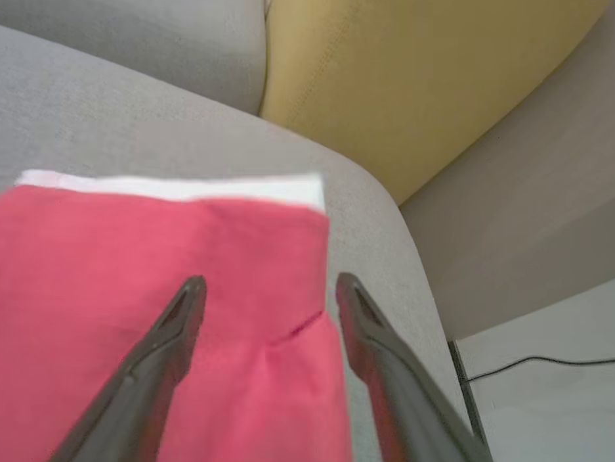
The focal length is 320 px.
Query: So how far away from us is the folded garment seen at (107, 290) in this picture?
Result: It's roughly 15.2 cm from the lens.
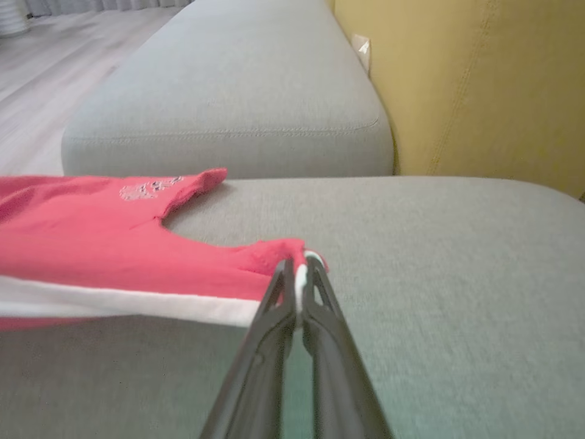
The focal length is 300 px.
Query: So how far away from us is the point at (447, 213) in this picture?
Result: It's roughly 27.0 cm from the lens.
